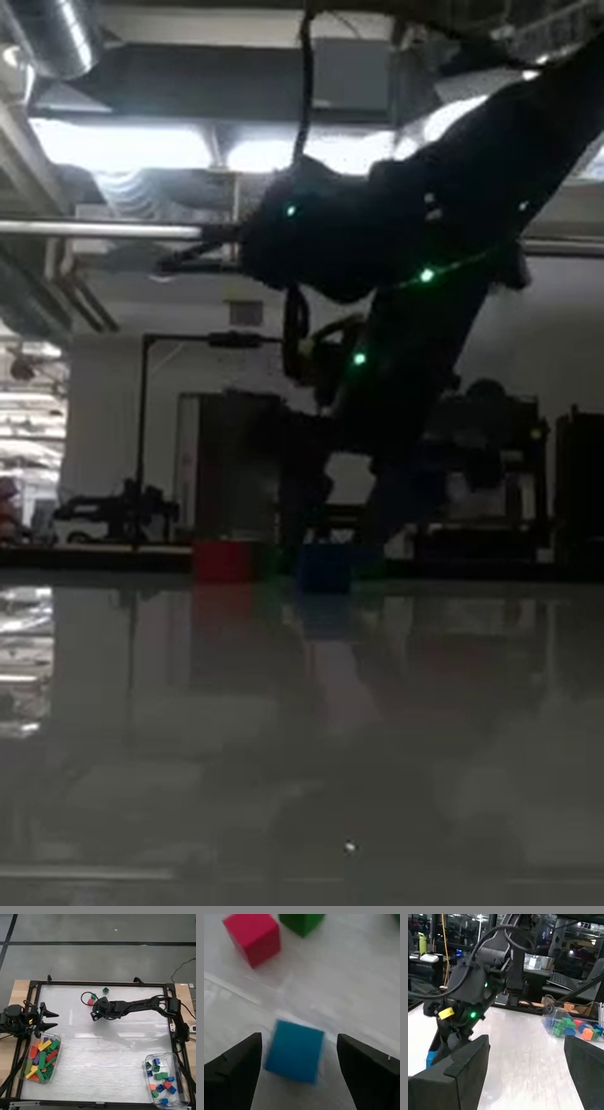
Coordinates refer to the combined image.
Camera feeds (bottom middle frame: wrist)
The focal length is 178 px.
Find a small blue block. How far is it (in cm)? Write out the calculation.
Pixel: (294, 1050)
Edge pixels: (288, 1078), (302, 1025)
Span in pixels = √((302 - 288)² + (1078 - 1025)²) = 55 px
Physical span ≈ 3.1 cm
Depth = focal length × physical span / span in pixels = 178 × 3.1 / 55 = 10.0 cm
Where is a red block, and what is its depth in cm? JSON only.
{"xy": [252, 937], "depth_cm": 12.7}
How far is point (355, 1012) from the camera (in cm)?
13.9
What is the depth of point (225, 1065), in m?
0.066
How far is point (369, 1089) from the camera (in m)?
0.075
